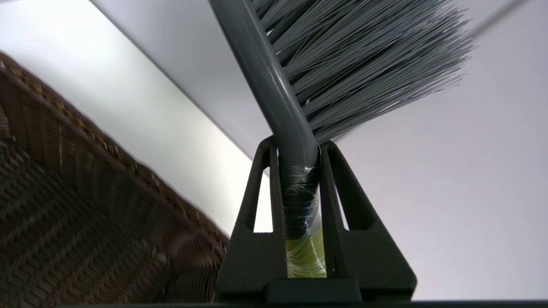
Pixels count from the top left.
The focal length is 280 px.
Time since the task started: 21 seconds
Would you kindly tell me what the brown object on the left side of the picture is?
It is a dark brown woven basket.
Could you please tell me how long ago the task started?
21 seconds
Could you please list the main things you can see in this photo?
A brush, gripper fingers, a woven basket
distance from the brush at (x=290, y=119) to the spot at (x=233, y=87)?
approx. 26.1 cm
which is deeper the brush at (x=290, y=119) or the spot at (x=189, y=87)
the spot at (x=189, y=87)
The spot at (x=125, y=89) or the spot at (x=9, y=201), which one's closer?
the spot at (x=9, y=201)
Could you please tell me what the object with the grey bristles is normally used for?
It is normally used for sweeping or scrubbing things clean.
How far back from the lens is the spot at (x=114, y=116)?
approx. 35.7 cm
